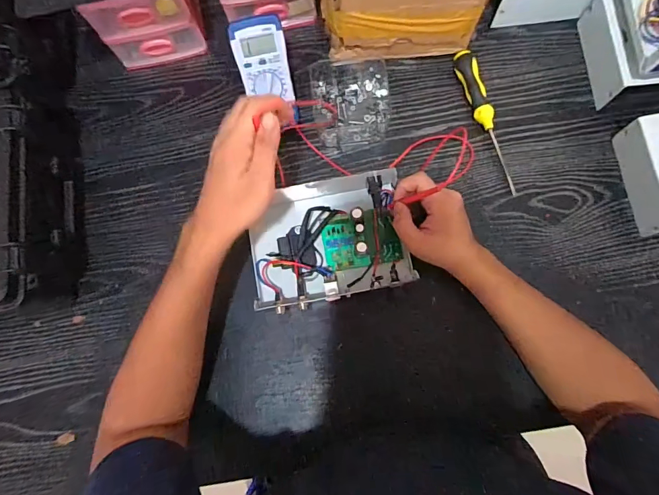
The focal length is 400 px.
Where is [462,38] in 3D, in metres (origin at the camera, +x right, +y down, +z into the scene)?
(0.186, -0.290, 0.550)

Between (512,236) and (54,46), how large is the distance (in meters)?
0.706

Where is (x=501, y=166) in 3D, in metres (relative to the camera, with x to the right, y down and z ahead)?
(0.235, -0.111, 0.541)

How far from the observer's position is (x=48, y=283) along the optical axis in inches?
21.18

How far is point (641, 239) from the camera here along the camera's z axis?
51.4cm

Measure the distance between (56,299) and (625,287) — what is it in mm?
763

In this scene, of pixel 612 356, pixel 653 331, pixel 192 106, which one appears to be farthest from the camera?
pixel 192 106

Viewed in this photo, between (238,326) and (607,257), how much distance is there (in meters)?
0.500

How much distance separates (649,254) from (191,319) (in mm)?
569

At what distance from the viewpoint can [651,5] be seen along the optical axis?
19.25 inches

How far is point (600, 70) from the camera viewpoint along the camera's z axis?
543 mm

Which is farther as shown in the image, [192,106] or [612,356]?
[192,106]

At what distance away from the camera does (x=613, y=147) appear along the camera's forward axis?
54.0cm

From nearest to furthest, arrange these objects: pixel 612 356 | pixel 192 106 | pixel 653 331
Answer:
pixel 612 356 < pixel 653 331 < pixel 192 106

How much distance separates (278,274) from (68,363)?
0.315 metres

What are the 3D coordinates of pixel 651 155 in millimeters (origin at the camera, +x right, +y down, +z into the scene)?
(393, -112, 483)

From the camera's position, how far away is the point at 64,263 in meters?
0.540

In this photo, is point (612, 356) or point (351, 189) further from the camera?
point (351, 189)

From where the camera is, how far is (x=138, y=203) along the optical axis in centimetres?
57.4

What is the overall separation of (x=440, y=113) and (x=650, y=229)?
0.307 metres

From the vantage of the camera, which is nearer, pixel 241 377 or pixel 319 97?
pixel 241 377

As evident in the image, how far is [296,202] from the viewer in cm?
55.2

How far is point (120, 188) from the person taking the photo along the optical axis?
579mm
